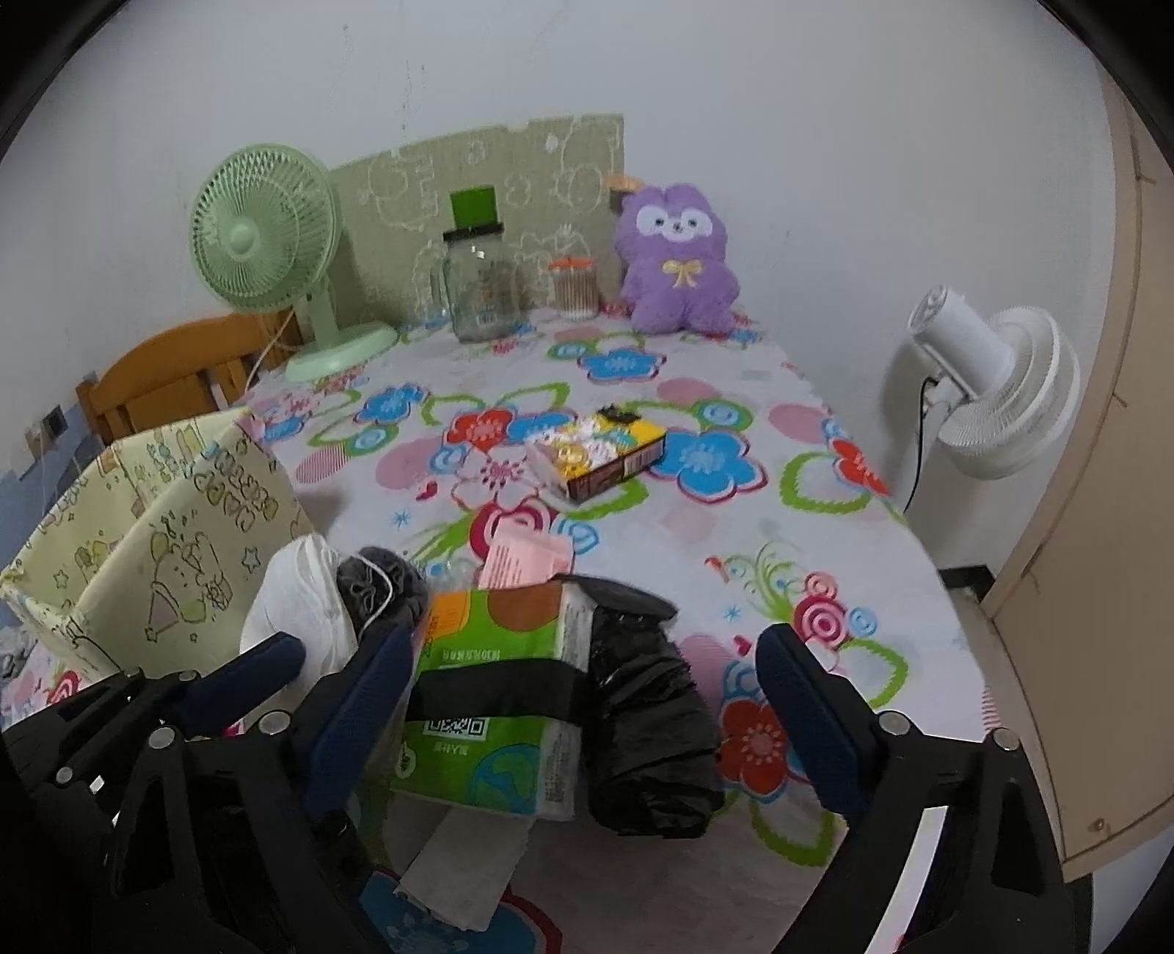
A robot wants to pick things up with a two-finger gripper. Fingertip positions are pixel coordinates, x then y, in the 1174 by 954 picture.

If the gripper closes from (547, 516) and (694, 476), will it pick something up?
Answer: No

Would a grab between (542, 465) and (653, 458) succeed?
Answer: No

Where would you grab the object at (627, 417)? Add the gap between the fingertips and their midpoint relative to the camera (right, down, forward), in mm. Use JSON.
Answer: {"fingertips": [[536, 490], [672, 453]], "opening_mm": 90, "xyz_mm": [14, -20, 272]}

